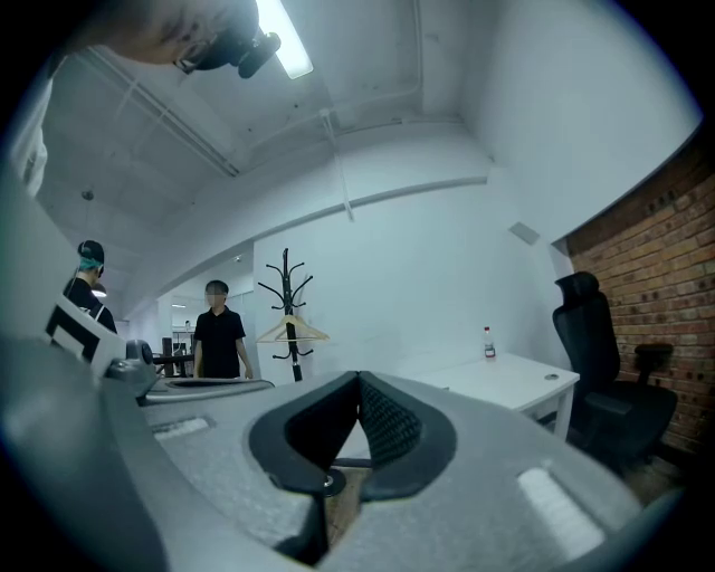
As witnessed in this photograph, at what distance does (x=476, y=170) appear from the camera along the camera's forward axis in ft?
3.799

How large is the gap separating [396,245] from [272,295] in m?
1.146

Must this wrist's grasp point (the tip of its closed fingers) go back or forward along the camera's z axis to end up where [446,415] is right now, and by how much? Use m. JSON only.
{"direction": "back", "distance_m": 0.054}

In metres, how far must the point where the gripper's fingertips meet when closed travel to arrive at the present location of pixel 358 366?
1.158

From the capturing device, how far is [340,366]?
3.797 feet

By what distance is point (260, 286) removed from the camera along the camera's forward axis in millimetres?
1459

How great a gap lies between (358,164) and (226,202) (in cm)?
187.3

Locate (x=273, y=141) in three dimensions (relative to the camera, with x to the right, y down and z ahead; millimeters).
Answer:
(-1114, -1846, 1657)

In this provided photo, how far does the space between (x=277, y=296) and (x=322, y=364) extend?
69.4cm

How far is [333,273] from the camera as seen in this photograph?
132.0 cm

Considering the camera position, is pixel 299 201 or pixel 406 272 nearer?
pixel 406 272

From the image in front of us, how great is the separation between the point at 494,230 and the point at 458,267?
0.468m

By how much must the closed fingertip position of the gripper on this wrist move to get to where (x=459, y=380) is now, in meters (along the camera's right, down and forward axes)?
(0.559, 0.479, 0.664)

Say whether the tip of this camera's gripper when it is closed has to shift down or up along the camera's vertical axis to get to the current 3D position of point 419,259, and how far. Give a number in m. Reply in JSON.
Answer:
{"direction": "up", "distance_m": 0.228}

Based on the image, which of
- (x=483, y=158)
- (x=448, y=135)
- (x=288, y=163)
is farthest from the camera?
(x=288, y=163)

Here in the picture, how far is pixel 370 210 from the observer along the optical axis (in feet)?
4.486

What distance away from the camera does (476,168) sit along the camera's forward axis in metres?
1.161

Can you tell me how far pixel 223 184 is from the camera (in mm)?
1993

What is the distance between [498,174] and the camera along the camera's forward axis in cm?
102.4

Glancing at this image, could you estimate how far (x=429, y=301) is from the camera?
3.663 ft

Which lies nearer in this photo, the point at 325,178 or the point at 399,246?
the point at 399,246

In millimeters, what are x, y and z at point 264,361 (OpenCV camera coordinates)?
(-845, 695, 1309)

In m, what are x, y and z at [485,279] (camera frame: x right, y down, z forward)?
(0.909, -0.027, 1.049)

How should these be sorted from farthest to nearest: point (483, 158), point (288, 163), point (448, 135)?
point (288, 163) → point (448, 135) → point (483, 158)

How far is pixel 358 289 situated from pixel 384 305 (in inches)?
9.05

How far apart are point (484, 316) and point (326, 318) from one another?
1144 millimetres
